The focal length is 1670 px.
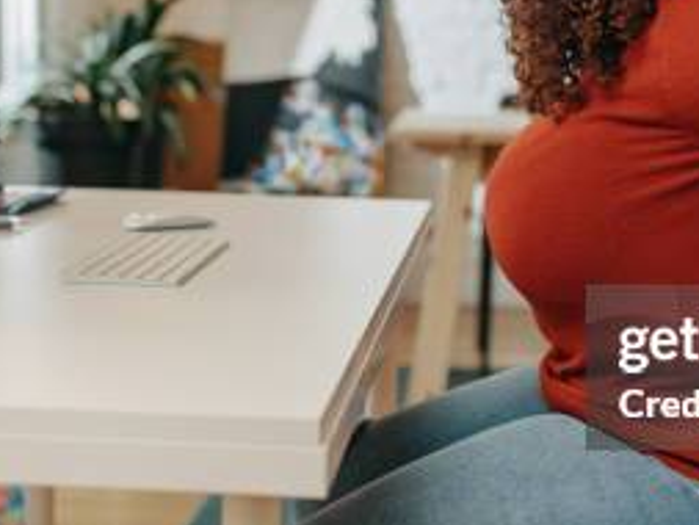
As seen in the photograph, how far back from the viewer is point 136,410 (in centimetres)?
113

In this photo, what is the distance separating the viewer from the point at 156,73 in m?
4.39

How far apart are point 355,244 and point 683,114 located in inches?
25.4

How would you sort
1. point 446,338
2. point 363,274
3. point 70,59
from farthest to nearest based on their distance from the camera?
point 70,59, point 446,338, point 363,274

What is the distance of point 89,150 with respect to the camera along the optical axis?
13.9 ft

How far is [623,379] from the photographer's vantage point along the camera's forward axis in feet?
4.61

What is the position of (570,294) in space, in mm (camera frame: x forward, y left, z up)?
(1407, -187, -27)

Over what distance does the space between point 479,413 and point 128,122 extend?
9.03ft

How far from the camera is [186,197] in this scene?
2.30m

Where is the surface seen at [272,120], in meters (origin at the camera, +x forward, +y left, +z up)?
(5.26, 0.24, 0.45)

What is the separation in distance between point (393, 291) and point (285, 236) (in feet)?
1.05

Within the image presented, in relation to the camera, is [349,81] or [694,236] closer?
[694,236]

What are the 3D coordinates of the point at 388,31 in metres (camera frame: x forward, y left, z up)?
(5.51, -0.13, 0.76)

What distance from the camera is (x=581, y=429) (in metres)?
1.42

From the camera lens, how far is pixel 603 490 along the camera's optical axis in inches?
52.7

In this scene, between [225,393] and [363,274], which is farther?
[363,274]

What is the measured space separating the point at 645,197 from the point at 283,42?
425cm

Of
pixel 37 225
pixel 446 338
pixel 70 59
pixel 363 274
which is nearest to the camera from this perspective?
pixel 363 274

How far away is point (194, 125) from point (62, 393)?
4035 mm

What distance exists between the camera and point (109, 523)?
10.4ft

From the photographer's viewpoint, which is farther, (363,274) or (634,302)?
(363,274)

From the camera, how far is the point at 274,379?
1.22 metres

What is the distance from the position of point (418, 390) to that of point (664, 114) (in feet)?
8.01
